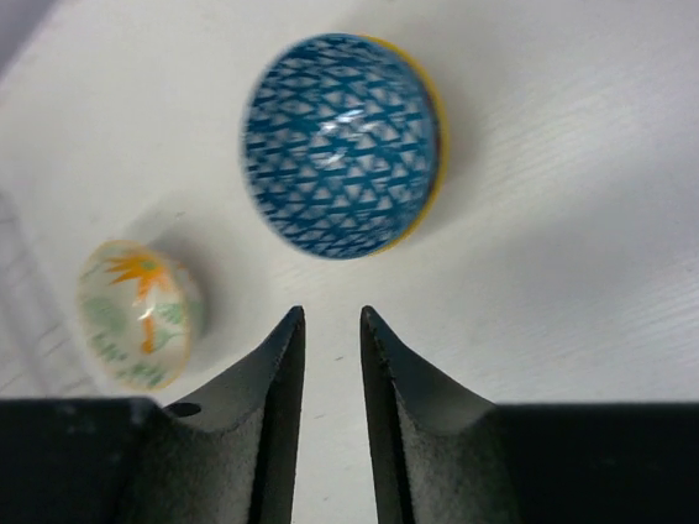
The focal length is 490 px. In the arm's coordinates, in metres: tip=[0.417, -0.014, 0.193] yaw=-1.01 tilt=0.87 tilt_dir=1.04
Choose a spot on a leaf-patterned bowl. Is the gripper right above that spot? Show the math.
Leaf-patterned bowl: at (140, 302)
Spot straight below the gripper: (472, 244)
Gap right in the picture ≈ -0.280 m
Gap up in the picture ≈ -0.066 m
Picture right, in the arm's axes = (cos(yaw), sin(yaw)) = (cos(-1.01), sin(-1.01)) = (0.532, -0.847)
Picture up, in the arm's axes = (-sin(yaw), cos(yaw)) = (0.847, 0.532)
Move = gap right × picture right + gap up × picture up = -0.280 × (0.532, -0.847) + (-0.066) × (0.847, 0.532) = (-0.205, 0.202) m
Target = tip + move = (0.417, -0.014) + (-0.205, 0.202) = (0.212, 0.188) m
Distance to move = √((-0.205)² + 0.202²) = 0.288 m
Lined up (within 0.02 m)? 0.288 ≥ 0.02, so no
